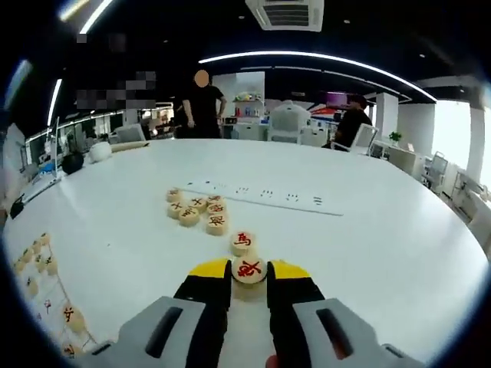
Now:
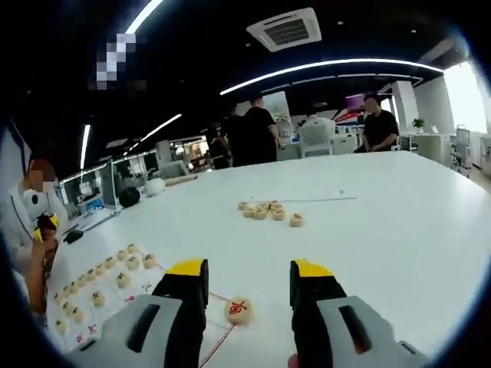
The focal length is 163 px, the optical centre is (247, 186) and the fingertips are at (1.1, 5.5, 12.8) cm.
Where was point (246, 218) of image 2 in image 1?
[169, 218]
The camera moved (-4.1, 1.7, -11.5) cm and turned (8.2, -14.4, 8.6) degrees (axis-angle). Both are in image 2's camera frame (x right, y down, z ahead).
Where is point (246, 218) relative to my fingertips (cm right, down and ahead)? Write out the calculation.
Same point in image 1: (169, 218)
Lens distortion: small
Without the rotation = (169, 218) rotated by (-8.2, 14.4, -8.6) degrees = (220, 248)
Parallax in y = 248 − 218 = 30 px
Pixels from centre = 248 − 186 = 62 px
Depth = (focal length × move down − pixels from centre × move ahead) / parallax = (163 × 1.7 − 62 × (-11.5)) / 30 = (277.1 − (-713)) / 30 = 990.1 / 30 = 33.0 cm
Right of the camera ≈ -0.3 cm
Down from the camera ≈ 6.6 cm
Offset = (right, down, depth) − fingertips = (-0.3, 6.6, 33.0) − (1.1, 5.5, 12.8) = (-1.4, 1.1, 20.2) cm
Between the fingers? no
